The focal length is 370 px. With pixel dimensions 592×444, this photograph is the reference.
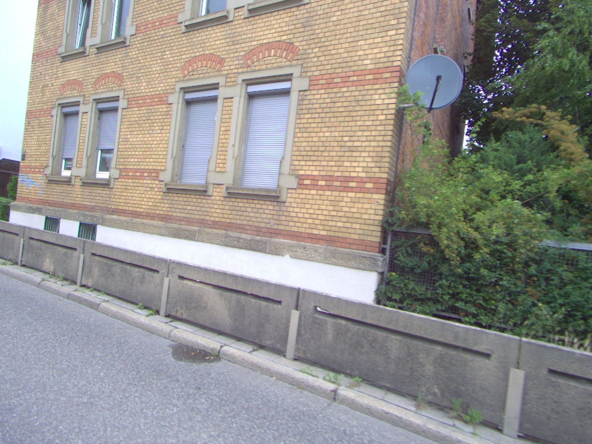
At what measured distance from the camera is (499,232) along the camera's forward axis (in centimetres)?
461

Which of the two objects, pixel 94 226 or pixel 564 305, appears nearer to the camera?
pixel 564 305

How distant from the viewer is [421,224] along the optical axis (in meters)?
5.43

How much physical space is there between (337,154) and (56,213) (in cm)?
797

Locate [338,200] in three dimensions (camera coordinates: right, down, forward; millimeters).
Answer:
(669, -327, 5851)

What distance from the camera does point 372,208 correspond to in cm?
559

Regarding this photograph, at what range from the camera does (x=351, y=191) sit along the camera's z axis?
5.75 meters

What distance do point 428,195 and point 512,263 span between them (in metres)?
1.52

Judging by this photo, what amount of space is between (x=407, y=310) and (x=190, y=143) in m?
5.39

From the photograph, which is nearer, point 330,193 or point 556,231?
point 556,231

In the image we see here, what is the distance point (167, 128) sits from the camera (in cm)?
781

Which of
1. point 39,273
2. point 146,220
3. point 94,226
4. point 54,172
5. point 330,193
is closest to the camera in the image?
point 330,193

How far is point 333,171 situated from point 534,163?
2.97 metres

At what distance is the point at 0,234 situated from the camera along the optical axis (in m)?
7.61

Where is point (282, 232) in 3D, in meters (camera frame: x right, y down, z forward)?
(-0.23, 0.17, 6.29)

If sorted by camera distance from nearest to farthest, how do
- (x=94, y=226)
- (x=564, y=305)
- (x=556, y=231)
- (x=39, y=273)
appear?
1. (x=564, y=305)
2. (x=556, y=231)
3. (x=39, y=273)
4. (x=94, y=226)

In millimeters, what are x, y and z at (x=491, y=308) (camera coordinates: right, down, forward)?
(2514, 1075, 4853)

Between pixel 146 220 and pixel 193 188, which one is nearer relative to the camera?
pixel 193 188

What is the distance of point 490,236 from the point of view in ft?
16.0

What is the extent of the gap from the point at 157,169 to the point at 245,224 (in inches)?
106

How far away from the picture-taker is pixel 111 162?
985 cm

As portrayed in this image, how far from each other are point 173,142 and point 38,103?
6.00 m

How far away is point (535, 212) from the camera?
5.95m
